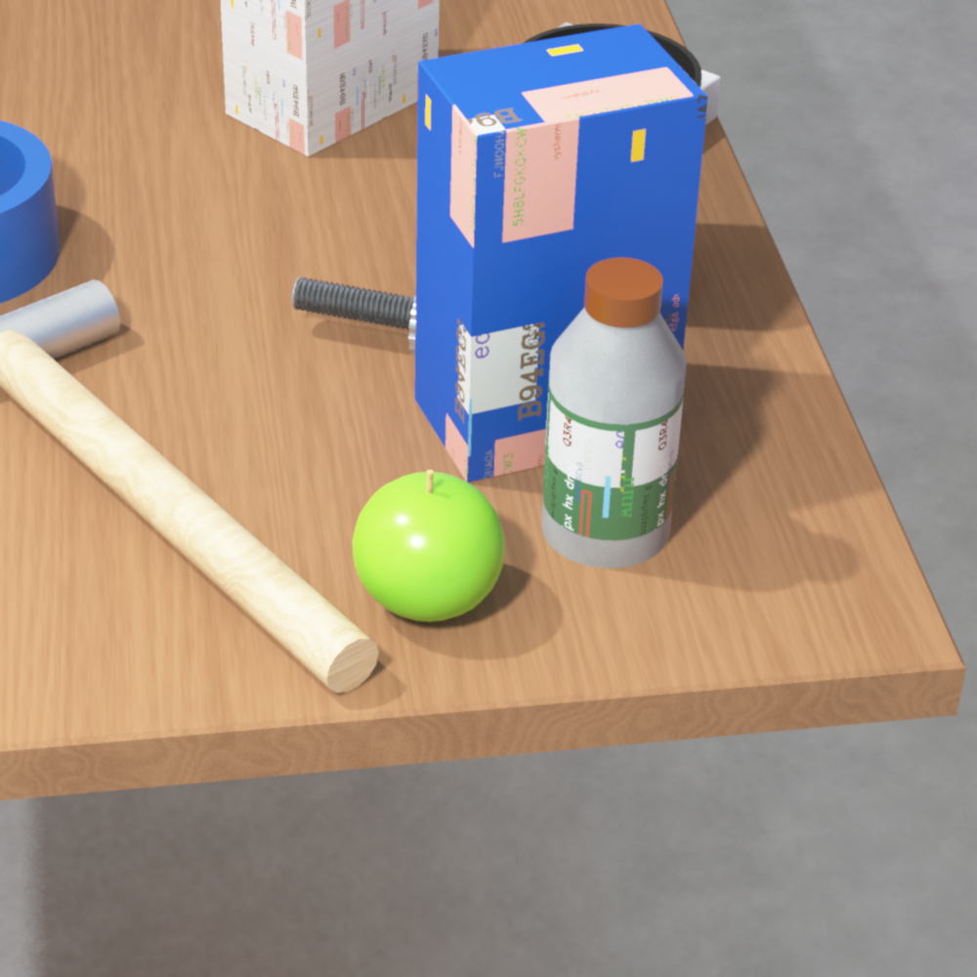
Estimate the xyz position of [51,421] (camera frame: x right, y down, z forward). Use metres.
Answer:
(-0.188, -0.029, 1.029)

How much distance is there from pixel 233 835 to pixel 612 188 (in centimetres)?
91.1

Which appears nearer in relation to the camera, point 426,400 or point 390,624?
point 390,624

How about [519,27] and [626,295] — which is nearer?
[626,295]

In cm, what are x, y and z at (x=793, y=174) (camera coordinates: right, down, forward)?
(32.2, -33.1, 251.5)

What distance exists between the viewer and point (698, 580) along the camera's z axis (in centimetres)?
98.3

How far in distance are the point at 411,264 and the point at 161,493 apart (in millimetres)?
234

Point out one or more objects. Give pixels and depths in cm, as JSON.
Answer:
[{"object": "bottle", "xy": [614, 422], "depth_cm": 94.1}]

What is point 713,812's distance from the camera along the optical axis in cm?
179.0

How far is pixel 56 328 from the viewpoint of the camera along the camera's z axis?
3.528 feet

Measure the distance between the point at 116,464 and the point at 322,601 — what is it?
12.6cm

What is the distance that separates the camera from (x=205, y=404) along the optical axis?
3.504 feet

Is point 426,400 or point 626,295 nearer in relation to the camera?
point 626,295

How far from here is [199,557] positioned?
37.86 inches

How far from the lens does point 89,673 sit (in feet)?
3.050

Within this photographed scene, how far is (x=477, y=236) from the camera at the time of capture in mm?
951

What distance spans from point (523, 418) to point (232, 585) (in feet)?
0.500

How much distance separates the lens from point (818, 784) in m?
1.816
